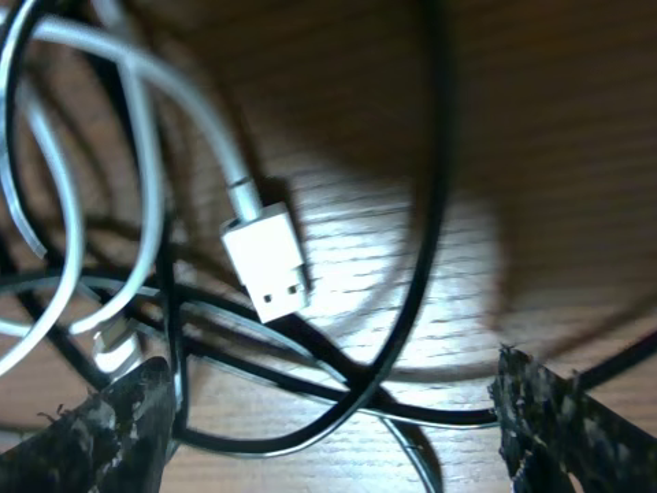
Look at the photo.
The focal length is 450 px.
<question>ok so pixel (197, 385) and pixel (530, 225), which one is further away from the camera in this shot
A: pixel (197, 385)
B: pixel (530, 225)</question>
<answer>A</answer>
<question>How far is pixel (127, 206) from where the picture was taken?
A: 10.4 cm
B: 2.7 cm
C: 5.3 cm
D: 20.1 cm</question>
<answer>A</answer>
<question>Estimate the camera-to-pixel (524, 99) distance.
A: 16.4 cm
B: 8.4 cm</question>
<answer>B</answer>
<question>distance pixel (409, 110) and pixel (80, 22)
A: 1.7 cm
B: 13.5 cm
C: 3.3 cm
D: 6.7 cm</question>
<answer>D</answer>
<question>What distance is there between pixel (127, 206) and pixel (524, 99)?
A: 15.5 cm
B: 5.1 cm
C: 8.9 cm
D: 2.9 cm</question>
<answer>C</answer>
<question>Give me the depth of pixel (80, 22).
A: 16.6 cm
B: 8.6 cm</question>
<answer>B</answer>
